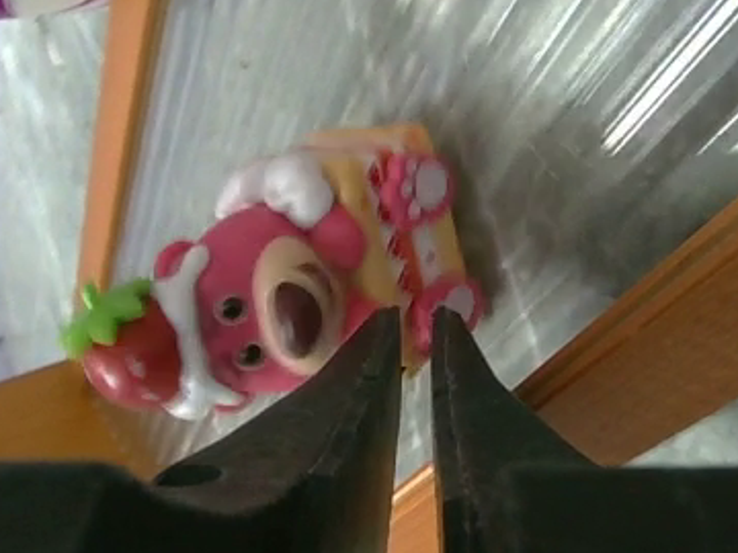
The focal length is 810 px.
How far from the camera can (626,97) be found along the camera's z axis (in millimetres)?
128

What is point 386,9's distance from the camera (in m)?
0.173

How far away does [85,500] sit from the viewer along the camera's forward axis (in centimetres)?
4.1

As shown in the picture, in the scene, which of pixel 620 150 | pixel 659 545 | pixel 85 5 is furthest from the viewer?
pixel 85 5

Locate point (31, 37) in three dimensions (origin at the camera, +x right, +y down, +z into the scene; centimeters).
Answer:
(-17.5, -12.5, 42.7)

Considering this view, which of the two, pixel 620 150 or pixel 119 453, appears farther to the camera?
pixel 119 453

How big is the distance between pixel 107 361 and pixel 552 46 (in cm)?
9.4

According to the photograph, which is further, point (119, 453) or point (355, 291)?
point (119, 453)

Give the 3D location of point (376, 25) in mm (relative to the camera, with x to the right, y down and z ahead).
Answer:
(2, -56, 178)

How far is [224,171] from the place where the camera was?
265 mm

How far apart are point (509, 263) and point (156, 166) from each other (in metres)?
0.187

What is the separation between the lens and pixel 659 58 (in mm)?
121

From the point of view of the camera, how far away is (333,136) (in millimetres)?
164

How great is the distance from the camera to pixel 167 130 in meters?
0.286

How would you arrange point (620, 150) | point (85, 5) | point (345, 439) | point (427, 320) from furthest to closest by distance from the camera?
point (85, 5) → point (427, 320) → point (620, 150) → point (345, 439)

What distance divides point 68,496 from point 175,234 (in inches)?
11.36

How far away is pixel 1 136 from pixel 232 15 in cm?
39.6

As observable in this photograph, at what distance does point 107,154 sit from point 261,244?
173mm

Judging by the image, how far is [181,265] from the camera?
0.478 ft

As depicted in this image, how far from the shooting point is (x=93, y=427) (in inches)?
17.60

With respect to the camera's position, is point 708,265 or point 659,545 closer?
point 659,545

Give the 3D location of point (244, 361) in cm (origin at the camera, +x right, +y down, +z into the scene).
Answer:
(-2.2, 1.5, 14.6)
